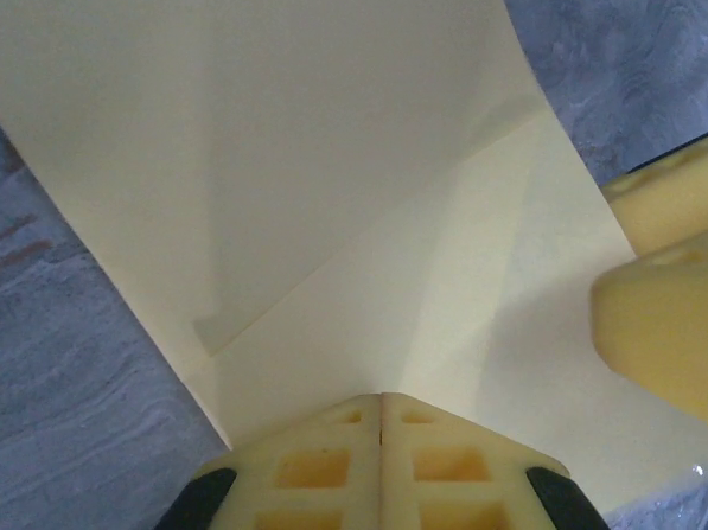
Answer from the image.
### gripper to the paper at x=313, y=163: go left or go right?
left

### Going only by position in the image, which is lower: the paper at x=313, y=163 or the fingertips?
the fingertips

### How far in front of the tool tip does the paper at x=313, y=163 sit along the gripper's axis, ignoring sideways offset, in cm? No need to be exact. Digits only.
1

